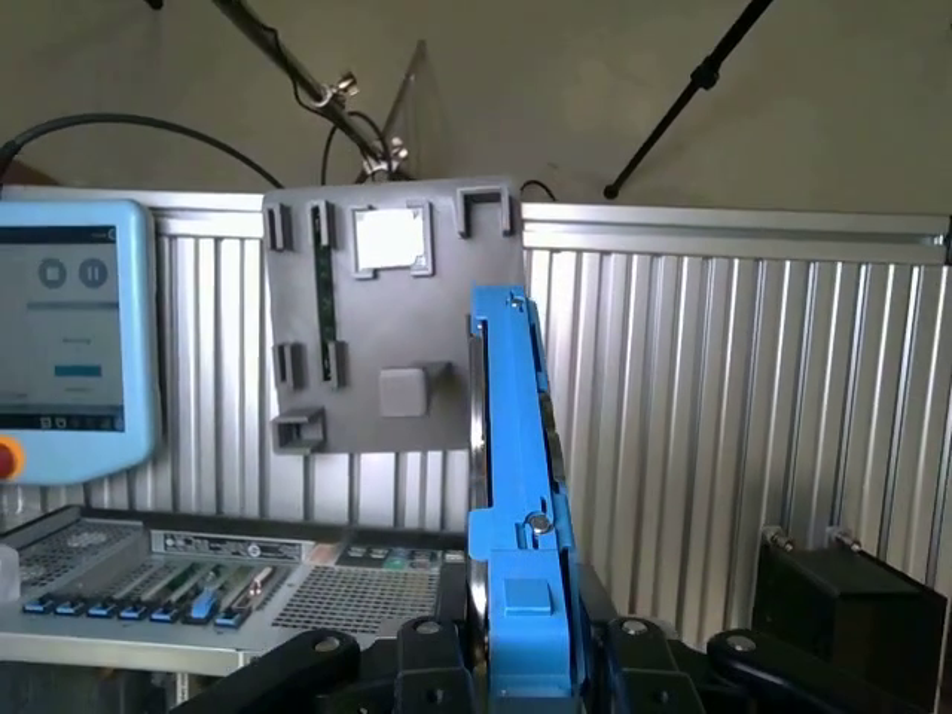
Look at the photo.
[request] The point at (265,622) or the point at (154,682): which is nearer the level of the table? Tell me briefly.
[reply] The point at (154,682) is lower.
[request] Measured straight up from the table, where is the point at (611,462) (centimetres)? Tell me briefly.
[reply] Its height is 0.0 cm.
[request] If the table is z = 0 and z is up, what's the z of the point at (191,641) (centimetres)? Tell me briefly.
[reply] It's 16.4 cm up.
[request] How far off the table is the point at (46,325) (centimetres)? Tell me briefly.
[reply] It's 3.2 cm up.
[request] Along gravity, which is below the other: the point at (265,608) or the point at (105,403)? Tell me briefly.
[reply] It's the point at (105,403).
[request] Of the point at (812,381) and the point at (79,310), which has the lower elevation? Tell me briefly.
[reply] The point at (812,381) is lower.
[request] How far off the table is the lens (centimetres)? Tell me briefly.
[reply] It's 47.6 cm up.
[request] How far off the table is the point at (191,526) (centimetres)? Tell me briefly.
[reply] It's 1.6 cm up.
